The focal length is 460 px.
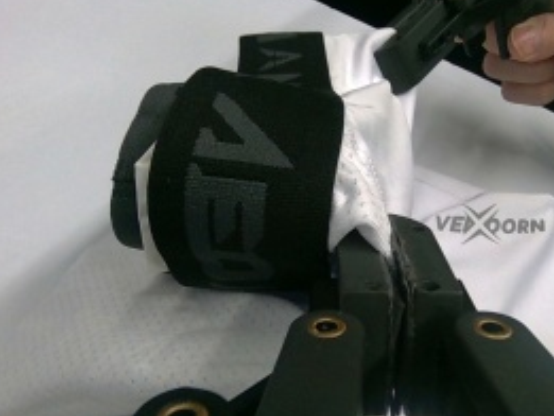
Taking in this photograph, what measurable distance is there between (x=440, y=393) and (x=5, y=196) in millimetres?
185

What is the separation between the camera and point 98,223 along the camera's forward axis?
198mm

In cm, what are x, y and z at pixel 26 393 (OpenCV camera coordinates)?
(-7.1, 5.3, 14.0)

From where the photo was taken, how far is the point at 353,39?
0.660 feet

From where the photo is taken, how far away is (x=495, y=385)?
5.5 centimetres

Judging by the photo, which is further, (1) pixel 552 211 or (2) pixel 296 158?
(1) pixel 552 211

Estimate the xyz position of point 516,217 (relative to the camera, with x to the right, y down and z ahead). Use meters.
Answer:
(0.139, 0.005, 0.252)

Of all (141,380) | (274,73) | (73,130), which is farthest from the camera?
(73,130)

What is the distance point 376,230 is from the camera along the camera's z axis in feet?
0.315

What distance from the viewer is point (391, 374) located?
81 mm

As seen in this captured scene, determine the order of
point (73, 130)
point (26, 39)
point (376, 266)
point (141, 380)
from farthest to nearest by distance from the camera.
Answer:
point (26, 39) > point (73, 130) > point (141, 380) > point (376, 266)

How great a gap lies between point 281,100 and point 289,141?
10mm

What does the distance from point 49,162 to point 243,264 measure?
150mm

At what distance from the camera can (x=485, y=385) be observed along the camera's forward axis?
0.057 m

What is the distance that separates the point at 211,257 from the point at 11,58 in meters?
0.221

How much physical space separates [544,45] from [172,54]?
215 mm

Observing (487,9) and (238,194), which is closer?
(238,194)

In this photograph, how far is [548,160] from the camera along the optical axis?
1.071 feet

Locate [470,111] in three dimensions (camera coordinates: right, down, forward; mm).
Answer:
(152, -76, 349)

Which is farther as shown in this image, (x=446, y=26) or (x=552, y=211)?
(x=552, y=211)

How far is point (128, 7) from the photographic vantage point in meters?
0.330

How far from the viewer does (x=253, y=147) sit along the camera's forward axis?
3.62 inches

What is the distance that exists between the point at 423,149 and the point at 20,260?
0.228 metres
